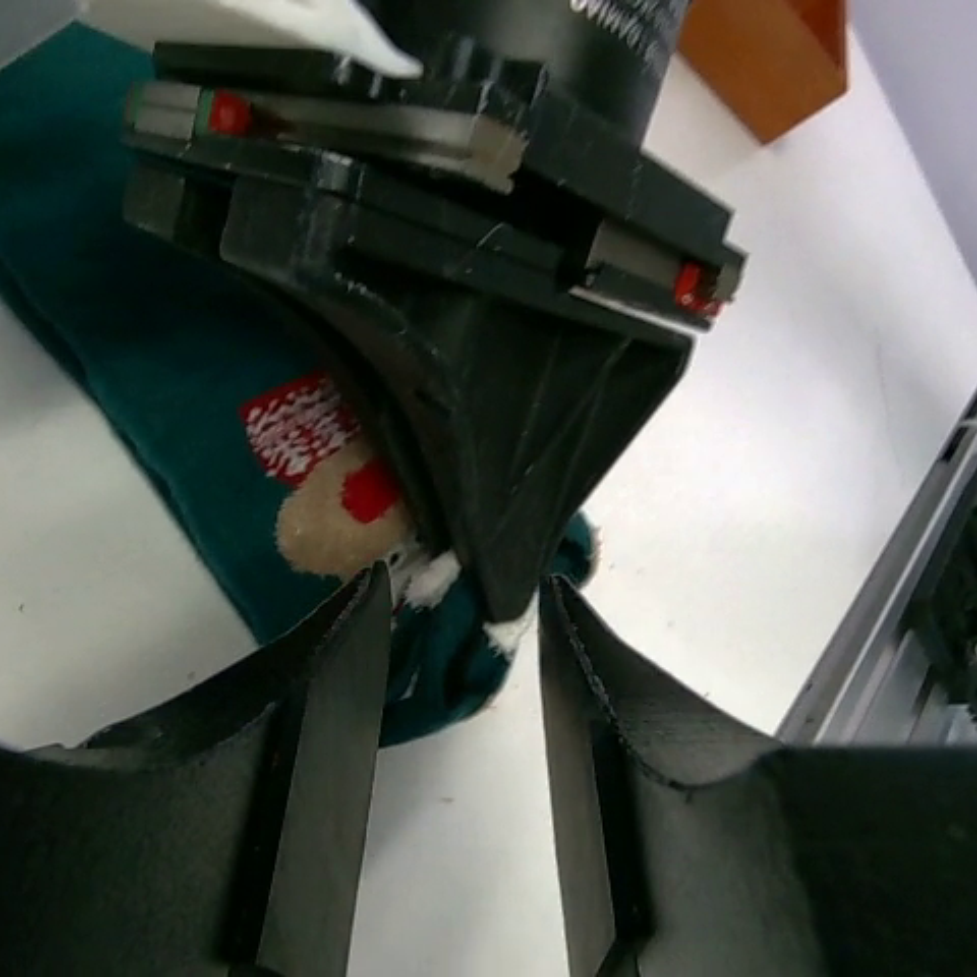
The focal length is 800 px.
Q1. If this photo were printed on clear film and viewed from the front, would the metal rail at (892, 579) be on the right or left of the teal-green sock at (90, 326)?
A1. right

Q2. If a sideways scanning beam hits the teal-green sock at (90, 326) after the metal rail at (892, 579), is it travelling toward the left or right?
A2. left

